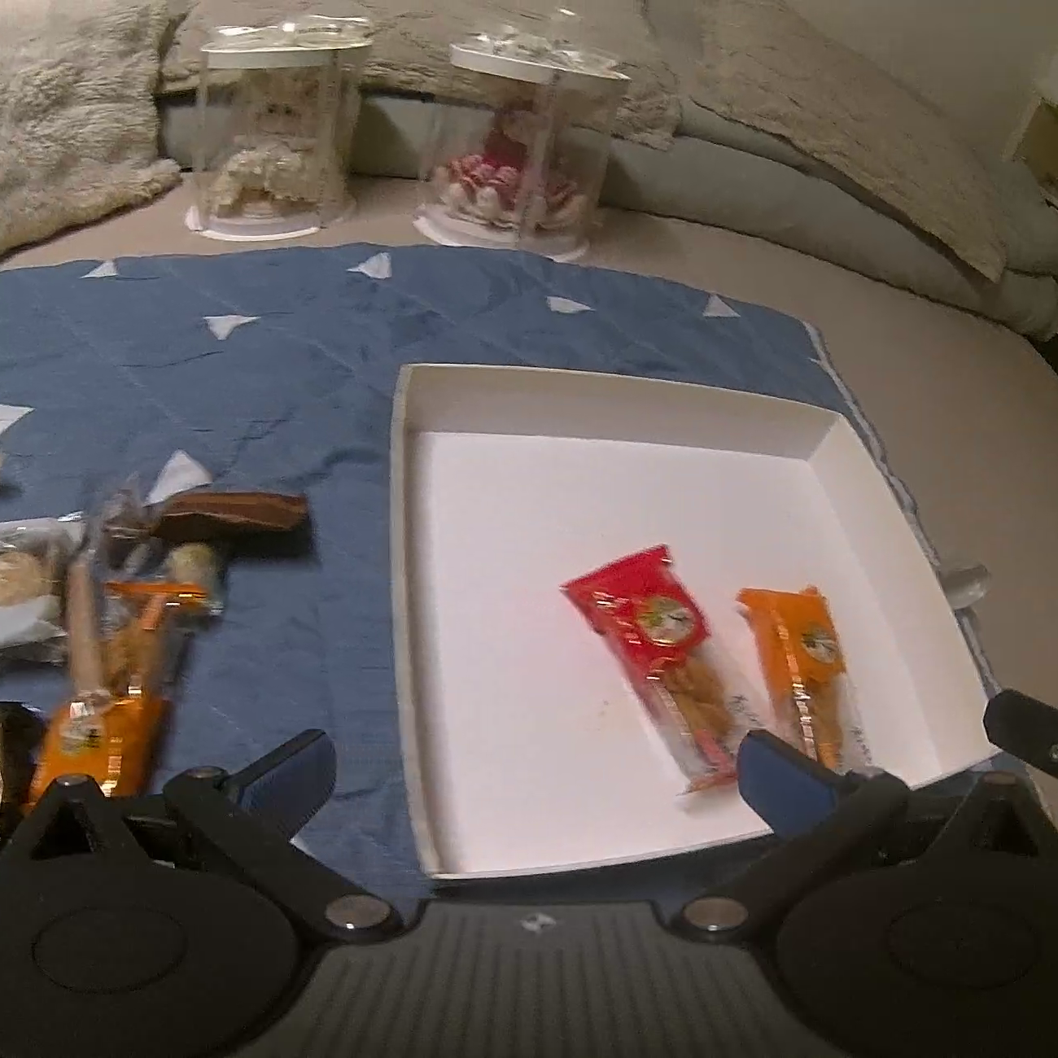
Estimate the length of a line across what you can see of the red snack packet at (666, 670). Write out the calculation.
True size ≈ 4.5 cm
Endpoints: (635, 690), (712, 642)
Size in pixels = √((712 - 635)² + (690 - 642)²) = 91 px
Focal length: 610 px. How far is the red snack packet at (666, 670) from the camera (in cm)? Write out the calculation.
Distance from the camera = focal length × true size / size in pixels = 610 × 4.5 / 91 = 30.2 cm
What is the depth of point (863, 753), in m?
0.287
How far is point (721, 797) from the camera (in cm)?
27.7
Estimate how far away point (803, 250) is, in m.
0.797
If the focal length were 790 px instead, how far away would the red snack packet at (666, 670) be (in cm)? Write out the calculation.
Distance from the camera = focal length × true size / size in pixels = 790 × 4.5 / 91 = 39.1 cm
